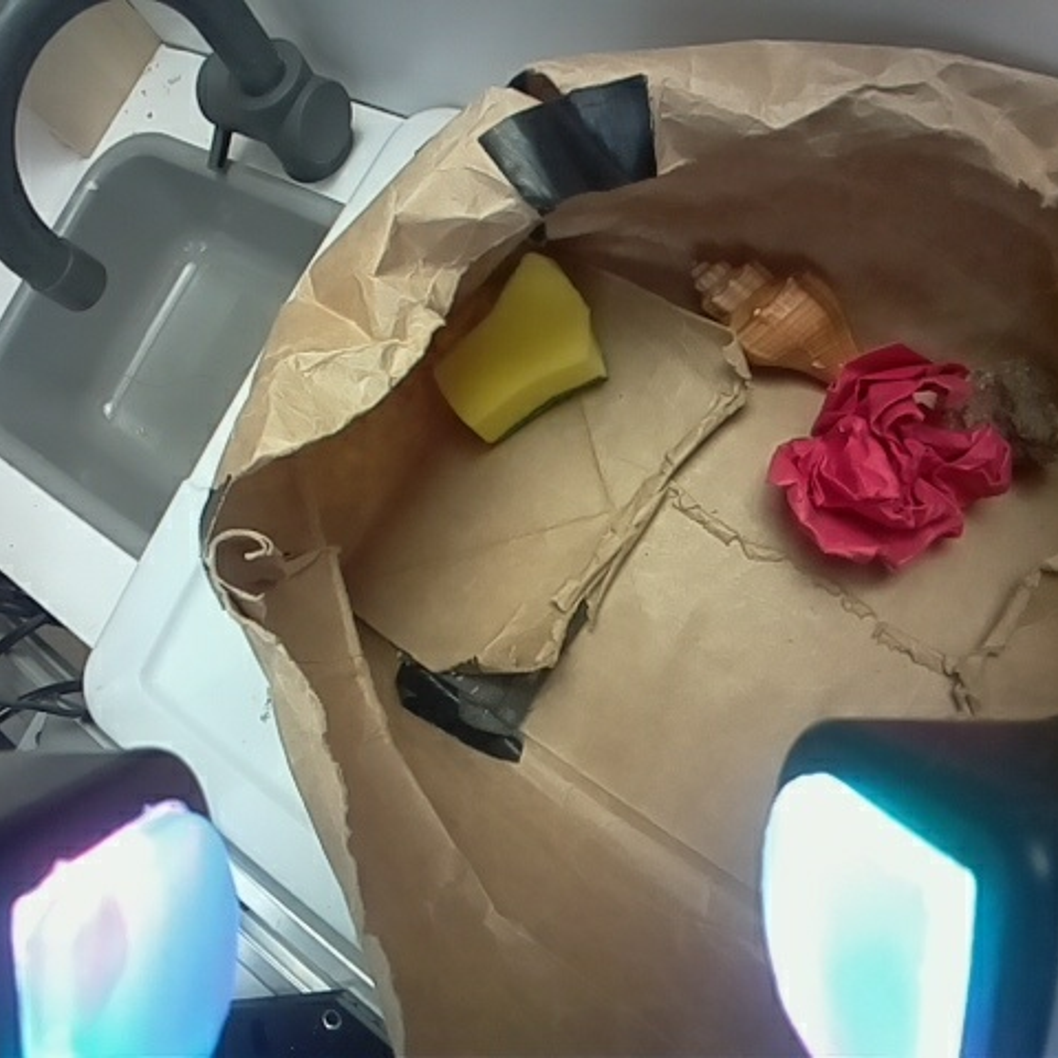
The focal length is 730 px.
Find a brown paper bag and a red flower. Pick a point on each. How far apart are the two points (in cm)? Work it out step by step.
Brown paper bag: pixel (336, 331), depth ≈ 17.3 cm
Red flower: pixel (887, 459), depth ≈ 18.4 cm
Gap in the image plane ≈ 14.4 cm
Depth gap = 18.4 - 17.3 = 1.1 cm
Straight-line distance = √(gap in the image plane² + depth gap²) = √(14.4² + 1.1²) = 14.4 cm
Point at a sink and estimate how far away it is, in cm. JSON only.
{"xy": [137, 364], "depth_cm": 42.6}
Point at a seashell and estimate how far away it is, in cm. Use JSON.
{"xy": [781, 316], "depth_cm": 21.6}
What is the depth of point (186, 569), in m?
0.293
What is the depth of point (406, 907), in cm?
13.8
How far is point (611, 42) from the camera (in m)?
0.219
